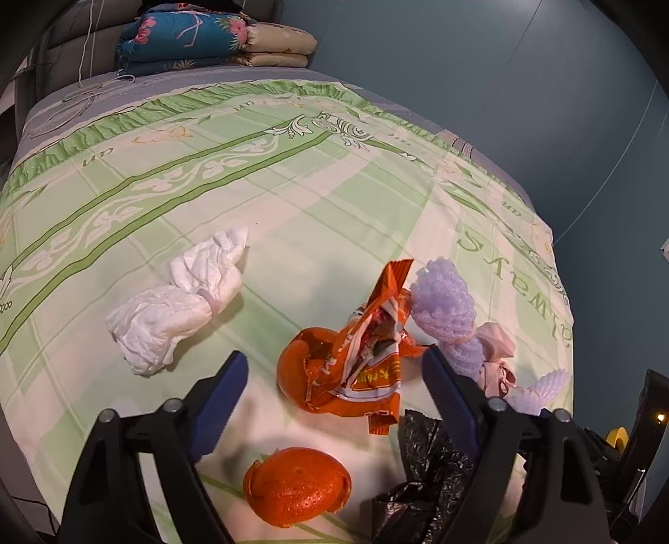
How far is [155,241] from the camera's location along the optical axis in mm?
198

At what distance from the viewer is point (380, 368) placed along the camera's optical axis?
12.4 centimetres

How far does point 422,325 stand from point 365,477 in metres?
0.11

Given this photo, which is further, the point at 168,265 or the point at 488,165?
the point at 488,165

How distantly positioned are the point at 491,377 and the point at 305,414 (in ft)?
0.59

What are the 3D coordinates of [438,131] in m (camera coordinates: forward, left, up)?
(1.054, -0.528, 0.771)

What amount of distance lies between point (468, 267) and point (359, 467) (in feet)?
0.98

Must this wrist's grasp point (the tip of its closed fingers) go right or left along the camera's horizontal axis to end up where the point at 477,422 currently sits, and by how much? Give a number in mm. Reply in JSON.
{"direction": "right", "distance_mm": 44}

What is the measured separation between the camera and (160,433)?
5.3 cm

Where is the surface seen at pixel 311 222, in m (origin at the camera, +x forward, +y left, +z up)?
(0.283, 0.025, 0.069)

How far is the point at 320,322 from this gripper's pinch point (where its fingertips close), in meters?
0.08

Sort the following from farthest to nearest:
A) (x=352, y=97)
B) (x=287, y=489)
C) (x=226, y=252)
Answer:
(x=352, y=97)
(x=226, y=252)
(x=287, y=489)

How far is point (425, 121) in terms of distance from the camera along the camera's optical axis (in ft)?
3.71

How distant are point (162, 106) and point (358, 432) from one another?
0.72m

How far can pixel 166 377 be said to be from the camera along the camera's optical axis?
0.14 meters

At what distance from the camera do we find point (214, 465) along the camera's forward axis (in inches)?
4.48

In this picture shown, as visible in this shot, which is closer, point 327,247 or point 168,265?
point 168,265

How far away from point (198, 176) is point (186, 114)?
29.5cm

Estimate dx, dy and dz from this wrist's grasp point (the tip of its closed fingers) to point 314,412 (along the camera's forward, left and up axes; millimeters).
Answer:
(7, 11, -40)

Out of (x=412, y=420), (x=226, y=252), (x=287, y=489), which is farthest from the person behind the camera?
(x=226, y=252)

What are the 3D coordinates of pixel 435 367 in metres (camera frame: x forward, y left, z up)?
(0.094, -0.041, -0.033)

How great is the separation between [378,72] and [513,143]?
95.5 centimetres

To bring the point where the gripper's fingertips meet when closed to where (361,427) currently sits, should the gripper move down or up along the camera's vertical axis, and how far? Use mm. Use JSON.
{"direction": "down", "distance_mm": 65}

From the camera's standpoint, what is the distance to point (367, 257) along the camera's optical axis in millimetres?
275

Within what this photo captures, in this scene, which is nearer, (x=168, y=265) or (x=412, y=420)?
(x=412, y=420)

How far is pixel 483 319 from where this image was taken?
0.28 meters

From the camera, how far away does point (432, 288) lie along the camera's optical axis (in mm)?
151
